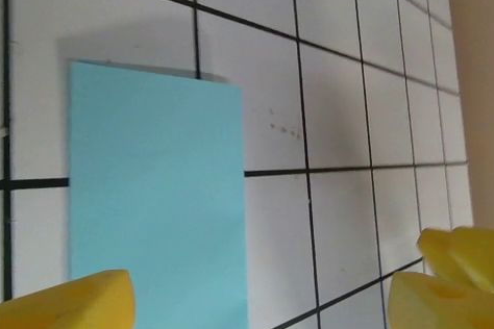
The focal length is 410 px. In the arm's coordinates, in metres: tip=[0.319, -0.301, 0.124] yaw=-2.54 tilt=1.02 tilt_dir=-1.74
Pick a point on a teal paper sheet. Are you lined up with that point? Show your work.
Teal paper sheet: at (156, 140)
Going straight down, the gripper lands at: (50, 260)
Offset right in the image ≈ 0.047 m
Offset up in the image ≈ 0.058 m
Image right, in the arm's axes = (cos(yaw), sin(yaw)) = (cos(-2.54), sin(-2.54)) = (-0.824, -0.566)
Image up, in the arm's axes = (-sin(yaw), cos(yaw)) = (0.566, -0.824)
Move = offset right × image right + offset up × image up = 0.047 × (-0.824, -0.566) + 0.058 × (0.566, -0.824) = (-0.006, -0.074) m
Target = tip + move = (0.319, -0.301) + (-0.006, -0.074) = (0.313, -0.375) m
Length of the move = √((-0.006)² + (-0.074)²) = 0.074 m
Lined up (within 0.02 m)? 0.074 ≥ 0.02, so no
